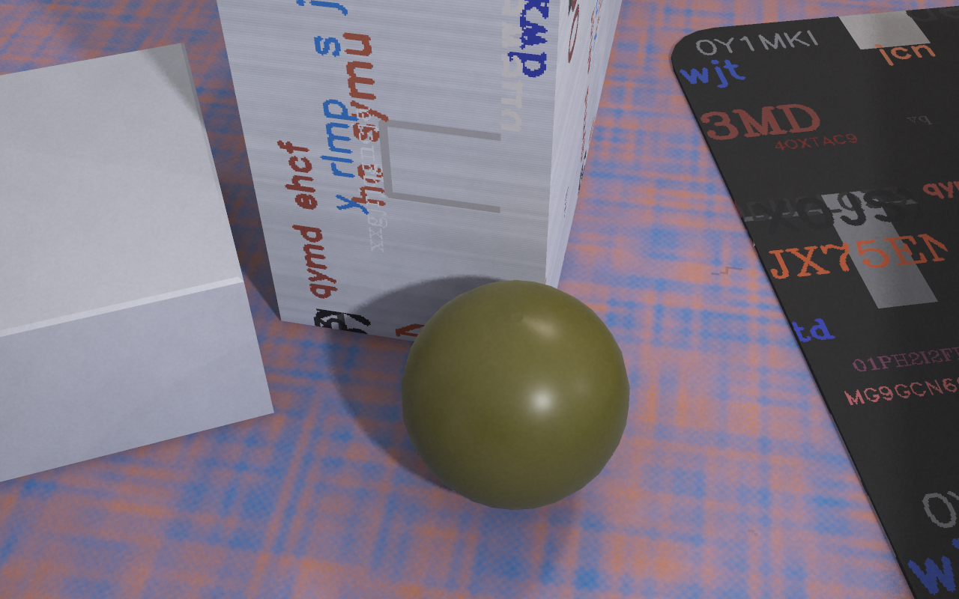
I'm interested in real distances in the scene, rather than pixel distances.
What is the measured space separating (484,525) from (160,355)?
0.070 m

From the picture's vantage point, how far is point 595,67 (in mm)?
272

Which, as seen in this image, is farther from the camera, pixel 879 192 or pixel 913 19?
pixel 913 19

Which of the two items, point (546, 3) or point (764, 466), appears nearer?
point (546, 3)

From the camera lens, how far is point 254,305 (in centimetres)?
25.4

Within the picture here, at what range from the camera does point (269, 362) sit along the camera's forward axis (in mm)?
243

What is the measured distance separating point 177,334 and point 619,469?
9.0cm

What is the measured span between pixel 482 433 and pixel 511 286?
0.029 m

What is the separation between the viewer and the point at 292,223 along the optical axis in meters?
0.226

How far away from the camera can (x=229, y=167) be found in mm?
288

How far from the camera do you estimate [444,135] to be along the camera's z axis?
0.660ft

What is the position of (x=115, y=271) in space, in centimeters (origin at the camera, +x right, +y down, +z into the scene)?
(-6.7, -0.5, 20.4)

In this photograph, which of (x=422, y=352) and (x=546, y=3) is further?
(x=422, y=352)

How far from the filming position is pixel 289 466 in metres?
0.224

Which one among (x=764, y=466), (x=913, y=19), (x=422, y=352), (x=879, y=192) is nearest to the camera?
(x=422, y=352)

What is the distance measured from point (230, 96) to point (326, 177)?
0.107 m

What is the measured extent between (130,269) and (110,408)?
30 mm

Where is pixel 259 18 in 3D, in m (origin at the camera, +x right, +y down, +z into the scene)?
(-0.038, -0.048, 0.191)

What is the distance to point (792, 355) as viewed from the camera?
24.3cm

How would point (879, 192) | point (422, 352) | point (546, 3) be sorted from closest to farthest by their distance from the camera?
point (546, 3) < point (422, 352) < point (879, 192)

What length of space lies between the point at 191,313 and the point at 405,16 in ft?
0.221

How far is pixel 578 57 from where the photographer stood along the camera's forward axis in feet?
0.728

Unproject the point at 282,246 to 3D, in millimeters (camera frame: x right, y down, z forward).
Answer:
(-41, -11, 232)
